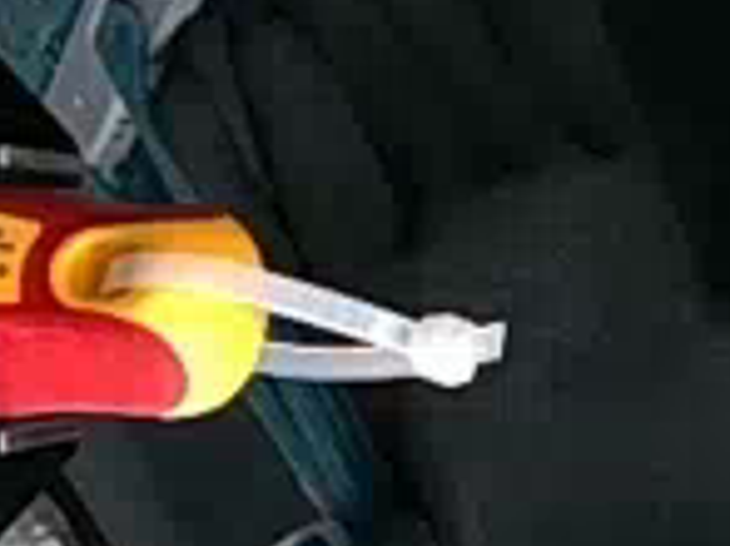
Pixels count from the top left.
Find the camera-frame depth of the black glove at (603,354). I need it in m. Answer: 0.221 metres.
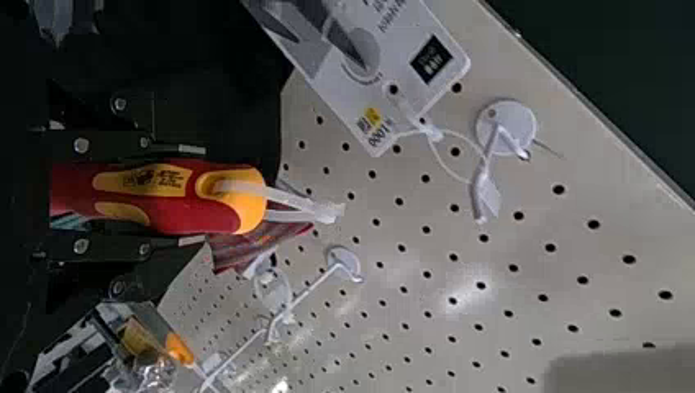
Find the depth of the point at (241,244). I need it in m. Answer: 0.255 metres.
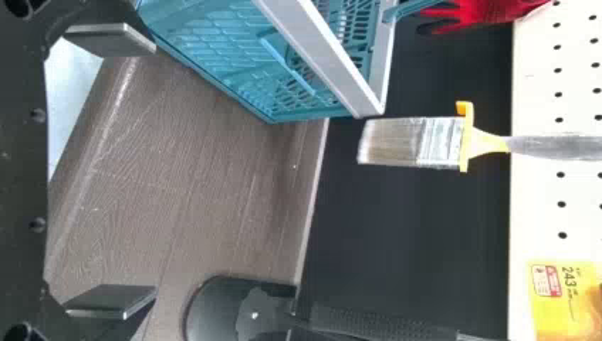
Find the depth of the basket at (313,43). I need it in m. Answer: 0.231 metres.
